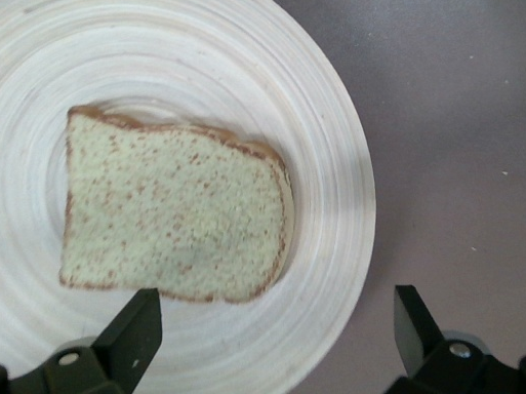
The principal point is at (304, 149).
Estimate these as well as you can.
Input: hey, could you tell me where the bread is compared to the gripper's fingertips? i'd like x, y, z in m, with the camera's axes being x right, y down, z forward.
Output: [-0.066, -0.022, 0.082]
